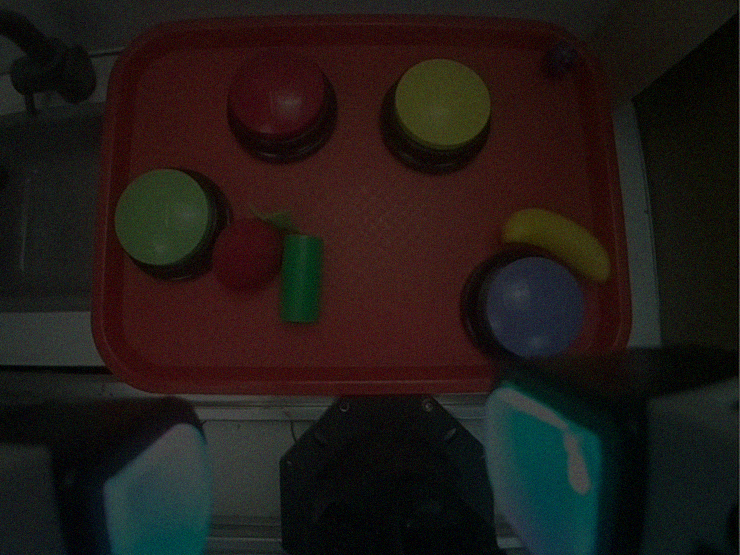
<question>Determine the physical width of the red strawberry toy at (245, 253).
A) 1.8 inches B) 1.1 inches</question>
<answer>A</answer>
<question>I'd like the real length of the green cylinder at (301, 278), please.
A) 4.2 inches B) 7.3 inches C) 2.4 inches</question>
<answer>C</answer>
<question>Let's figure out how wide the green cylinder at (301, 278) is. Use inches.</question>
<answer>1.1 inches</answer>
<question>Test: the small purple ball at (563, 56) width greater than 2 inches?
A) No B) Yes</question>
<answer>A</answer>
